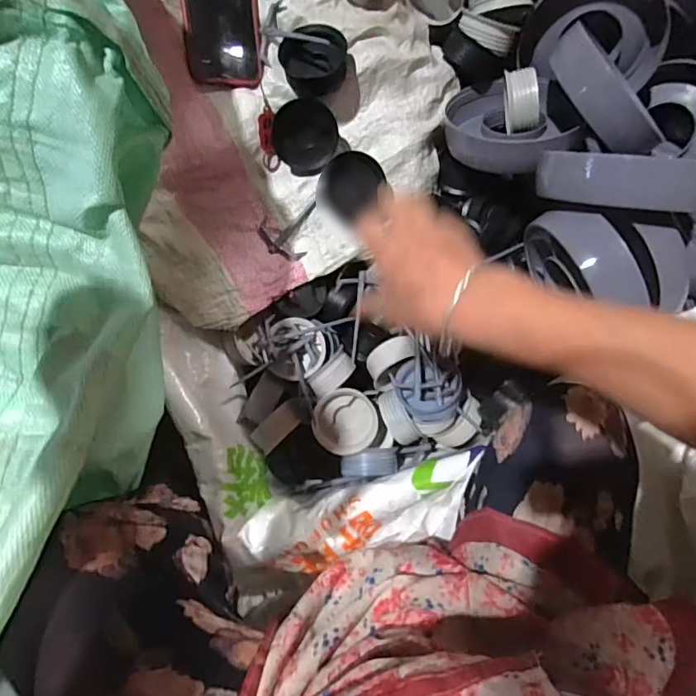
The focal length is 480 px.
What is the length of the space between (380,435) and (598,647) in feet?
0.987

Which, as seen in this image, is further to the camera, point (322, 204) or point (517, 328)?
point (322, 204)

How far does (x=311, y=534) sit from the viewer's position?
1.752ft

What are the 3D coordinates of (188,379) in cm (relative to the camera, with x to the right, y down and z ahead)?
(-18.6, 3.7, 56.7)

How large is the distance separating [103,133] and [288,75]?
0.276 metres

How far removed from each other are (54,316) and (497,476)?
16.11 inches

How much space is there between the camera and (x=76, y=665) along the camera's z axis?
0.337 m

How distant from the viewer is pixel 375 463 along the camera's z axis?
586mm

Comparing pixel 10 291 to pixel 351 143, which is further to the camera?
pixel 351 143

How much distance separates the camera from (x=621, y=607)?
0.397 m

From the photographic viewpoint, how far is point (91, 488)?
50.6 cm

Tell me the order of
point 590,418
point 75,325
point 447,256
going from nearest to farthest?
point 447,256 → point 75,325 → point 590,418

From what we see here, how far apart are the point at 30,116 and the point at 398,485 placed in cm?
46.4

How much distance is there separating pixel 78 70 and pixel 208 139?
8.76 inches

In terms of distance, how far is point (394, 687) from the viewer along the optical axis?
28.0 centimetres

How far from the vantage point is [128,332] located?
0.356 meters

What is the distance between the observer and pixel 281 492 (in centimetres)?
60.5

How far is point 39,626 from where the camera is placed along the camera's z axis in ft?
1.078

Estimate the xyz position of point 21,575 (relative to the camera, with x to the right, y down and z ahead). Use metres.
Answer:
(-0.207, 0.144, 0.307)

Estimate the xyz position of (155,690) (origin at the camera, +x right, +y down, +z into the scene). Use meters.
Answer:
(-0.139, 0.248, 0.351)

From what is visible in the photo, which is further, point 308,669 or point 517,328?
point 308,669

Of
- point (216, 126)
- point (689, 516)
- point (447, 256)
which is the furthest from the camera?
point (689, 516)

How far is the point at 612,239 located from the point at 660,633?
32.4 centimetres
